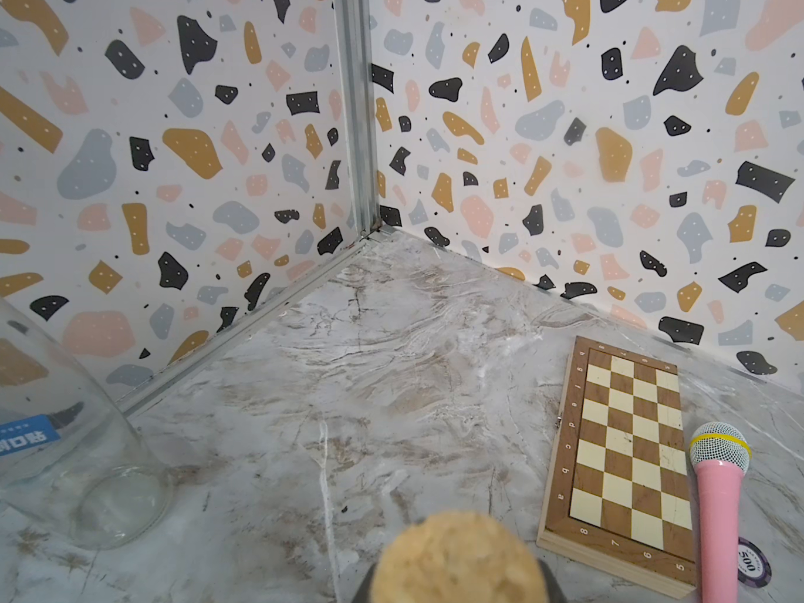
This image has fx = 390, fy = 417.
Which of the blue label at pixel (12, 437) and the chessboard at pixel (618, 523) is at the greater distance from the camera?
the chessboard
I need the actual distance from the chessboard at pixel (618, 523) to the blue label at pixel (12, 437), not the on-screen one. A rough figure will do.
approx. 0.40 meters
What gripper opening do I need for the chessboard at pixel (618, 523)? A rough figure will do.
approx. 0.12 meters
